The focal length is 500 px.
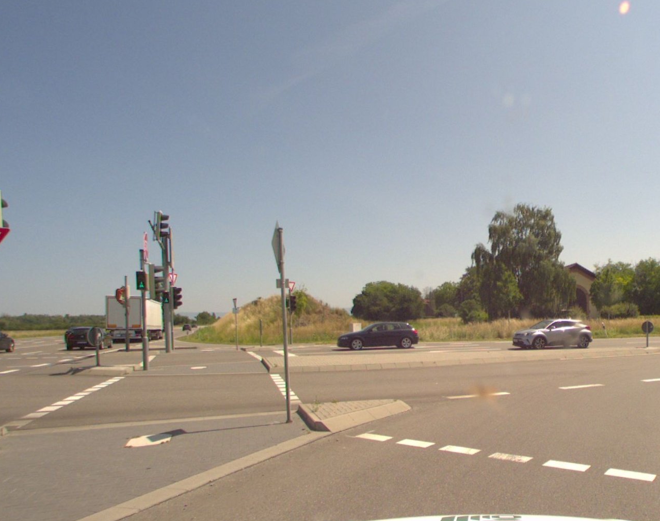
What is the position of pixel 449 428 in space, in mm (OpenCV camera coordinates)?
(1716, 2399, 6938)

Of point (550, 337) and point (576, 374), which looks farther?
point (550, 337)

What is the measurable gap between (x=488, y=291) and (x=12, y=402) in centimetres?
5641

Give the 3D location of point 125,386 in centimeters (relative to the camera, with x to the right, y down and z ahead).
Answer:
(-487, 317, 1421)

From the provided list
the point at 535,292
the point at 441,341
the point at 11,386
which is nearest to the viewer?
the point at 11,386

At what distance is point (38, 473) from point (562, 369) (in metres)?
13.6

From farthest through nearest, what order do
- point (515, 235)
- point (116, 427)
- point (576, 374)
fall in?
point (515, 235) → point (576, 374) → point (116, 427)

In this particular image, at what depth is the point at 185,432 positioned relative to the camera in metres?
7.75

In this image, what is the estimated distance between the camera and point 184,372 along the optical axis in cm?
1753

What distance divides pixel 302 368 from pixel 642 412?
11.1 m

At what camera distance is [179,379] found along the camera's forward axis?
50.4 feet

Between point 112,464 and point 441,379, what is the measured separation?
28.6ft

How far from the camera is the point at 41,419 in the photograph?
9.50m

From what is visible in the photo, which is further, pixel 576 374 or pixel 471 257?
pixel 471 257

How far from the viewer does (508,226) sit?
5983 cm

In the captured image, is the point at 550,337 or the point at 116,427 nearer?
the point at 116,427

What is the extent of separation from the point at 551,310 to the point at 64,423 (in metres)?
57.7

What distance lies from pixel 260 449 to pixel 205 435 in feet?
4.63

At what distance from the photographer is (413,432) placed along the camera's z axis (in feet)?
22.3

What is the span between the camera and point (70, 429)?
340 inches

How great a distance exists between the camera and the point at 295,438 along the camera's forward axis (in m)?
6.87

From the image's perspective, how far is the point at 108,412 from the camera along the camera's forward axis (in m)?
9.96

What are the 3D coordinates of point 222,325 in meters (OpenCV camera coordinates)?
(-11.57, 7.60, 63.74)
